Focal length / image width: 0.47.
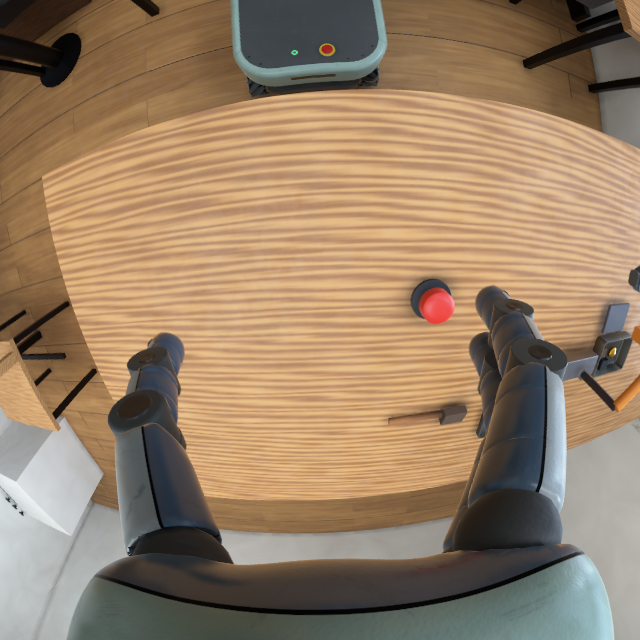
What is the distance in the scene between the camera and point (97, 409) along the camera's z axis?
1639mm

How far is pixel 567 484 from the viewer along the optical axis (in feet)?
4.361

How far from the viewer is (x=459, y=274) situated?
446mm

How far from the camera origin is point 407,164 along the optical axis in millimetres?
375

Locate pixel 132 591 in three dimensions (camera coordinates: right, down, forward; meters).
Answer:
(-0.025, 0.036, 0.023)

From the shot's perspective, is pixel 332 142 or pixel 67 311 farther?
pixel 67 311

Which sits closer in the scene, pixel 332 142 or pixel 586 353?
pixel 332 142

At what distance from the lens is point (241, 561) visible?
2.000 meters

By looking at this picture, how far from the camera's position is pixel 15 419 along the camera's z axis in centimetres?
106.9

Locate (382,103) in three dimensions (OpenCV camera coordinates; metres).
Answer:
(0.086, -0.298, 0.337)

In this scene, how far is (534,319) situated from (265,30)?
3.508ft

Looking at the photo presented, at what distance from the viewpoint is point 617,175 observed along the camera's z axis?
1.120ft

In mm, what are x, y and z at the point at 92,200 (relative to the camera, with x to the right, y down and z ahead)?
(-385, -202, 384)

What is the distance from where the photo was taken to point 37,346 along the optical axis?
1428 mm

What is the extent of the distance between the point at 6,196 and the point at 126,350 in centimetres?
174.0

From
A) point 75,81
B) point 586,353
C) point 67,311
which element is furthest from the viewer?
point 67,311

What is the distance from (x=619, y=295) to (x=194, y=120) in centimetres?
90.6

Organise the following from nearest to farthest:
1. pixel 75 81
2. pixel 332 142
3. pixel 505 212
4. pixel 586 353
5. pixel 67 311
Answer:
1. pixel 332 142
2. pixel 505 212
3. pixel 586 353
4. pixel 75 81
5. pixel 67 311

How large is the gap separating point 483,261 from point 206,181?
0.444 metres

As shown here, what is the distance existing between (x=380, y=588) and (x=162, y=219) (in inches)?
19.41

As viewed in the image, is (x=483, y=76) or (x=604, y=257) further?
(x=483, y=76)

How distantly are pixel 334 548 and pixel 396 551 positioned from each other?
0.538 m

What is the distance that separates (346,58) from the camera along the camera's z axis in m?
0.668
